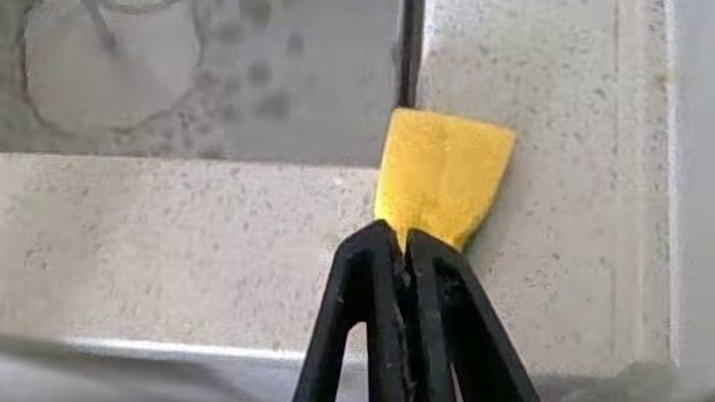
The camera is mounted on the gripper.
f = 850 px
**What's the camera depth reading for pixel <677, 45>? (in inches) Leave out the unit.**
16.8

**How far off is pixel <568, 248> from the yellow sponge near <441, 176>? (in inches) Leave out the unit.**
2.9

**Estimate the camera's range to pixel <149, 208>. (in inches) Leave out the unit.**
18.0

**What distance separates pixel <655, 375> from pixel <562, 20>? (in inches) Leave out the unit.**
7.7

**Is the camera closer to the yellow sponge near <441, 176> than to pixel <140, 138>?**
Yes

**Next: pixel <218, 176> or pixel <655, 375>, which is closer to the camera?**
pixel <655, 375>

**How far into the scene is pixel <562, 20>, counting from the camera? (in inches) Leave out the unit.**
18.4

